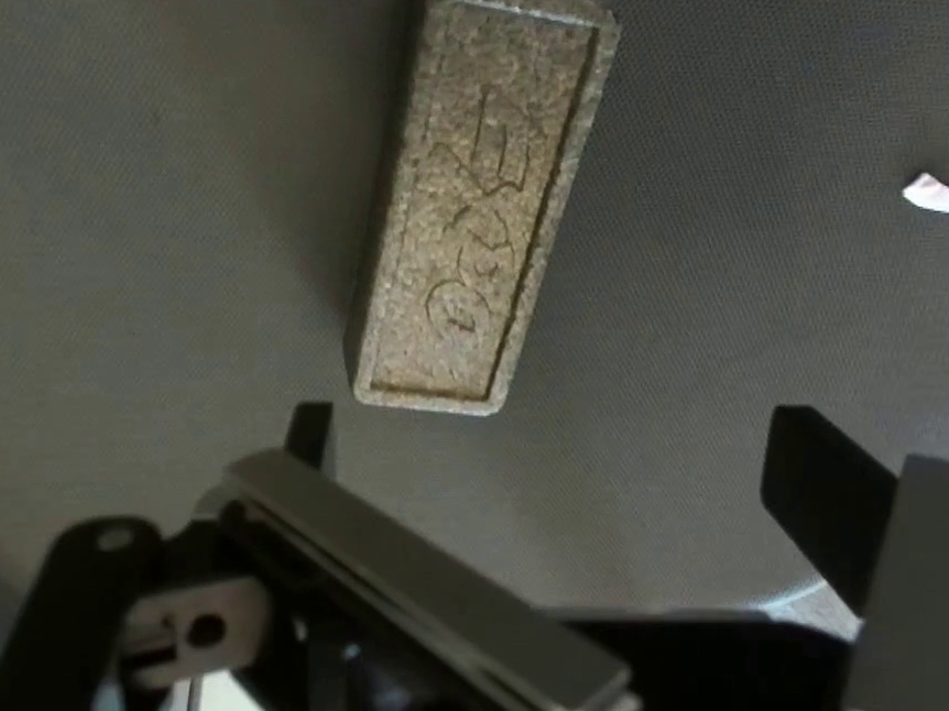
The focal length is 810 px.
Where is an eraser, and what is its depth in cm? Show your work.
Location: (481, 205)
Edges: (387, 173), (560, 216)
Size in the image = √((560 − 387)² + (216 − 173)²) = 178 px
True size ≈ 4.9 cm
Depth = focal length × true size / size in the image = 810 × 4.9 / 178 = 22.3 cm
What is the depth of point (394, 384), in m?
0.25
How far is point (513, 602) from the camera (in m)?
0.09
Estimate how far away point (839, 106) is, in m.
0.24
